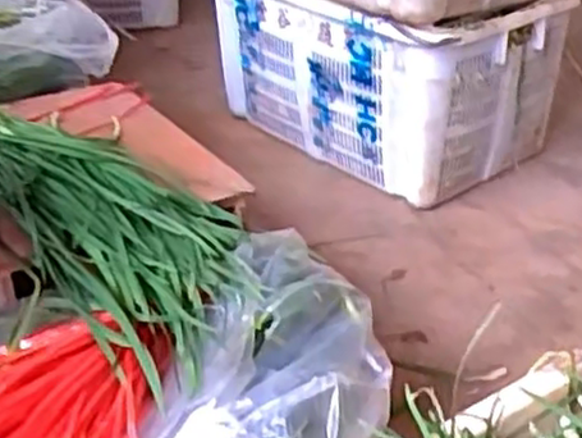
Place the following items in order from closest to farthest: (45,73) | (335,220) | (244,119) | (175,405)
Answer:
1. (175,405)
2. (45,73)
3. (335,220)
4. (244,119)

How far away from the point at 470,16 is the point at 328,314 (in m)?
0.68

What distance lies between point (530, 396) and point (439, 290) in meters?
0.75

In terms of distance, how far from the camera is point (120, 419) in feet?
2.82

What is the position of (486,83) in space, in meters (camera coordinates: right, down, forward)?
(0.342, -0.237, 1.495)

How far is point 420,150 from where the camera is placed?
153.9 centimetres

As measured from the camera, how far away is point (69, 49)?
4.635 feet

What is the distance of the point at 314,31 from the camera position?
1.55m

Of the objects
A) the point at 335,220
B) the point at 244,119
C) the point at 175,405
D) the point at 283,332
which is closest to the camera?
the point at 175,405

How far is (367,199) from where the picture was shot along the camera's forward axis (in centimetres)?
169.5

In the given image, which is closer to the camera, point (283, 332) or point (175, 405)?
point (175, 405)

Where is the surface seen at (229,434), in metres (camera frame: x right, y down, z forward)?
(-0.052, 0.192, 0.807)

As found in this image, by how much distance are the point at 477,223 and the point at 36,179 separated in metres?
0.79

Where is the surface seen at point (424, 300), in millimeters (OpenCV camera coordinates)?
(216, 132, 1405)

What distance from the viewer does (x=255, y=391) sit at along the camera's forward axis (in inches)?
33.64

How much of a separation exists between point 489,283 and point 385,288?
17.2cm

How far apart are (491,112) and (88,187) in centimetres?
80.7

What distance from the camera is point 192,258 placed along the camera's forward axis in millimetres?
969

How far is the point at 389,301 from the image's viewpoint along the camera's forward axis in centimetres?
142.3

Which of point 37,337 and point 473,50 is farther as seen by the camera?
point 473,50

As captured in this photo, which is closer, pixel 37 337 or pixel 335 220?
pixel 37 337

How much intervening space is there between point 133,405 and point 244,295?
153 millimetres

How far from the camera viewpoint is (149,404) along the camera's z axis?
0.87 metres
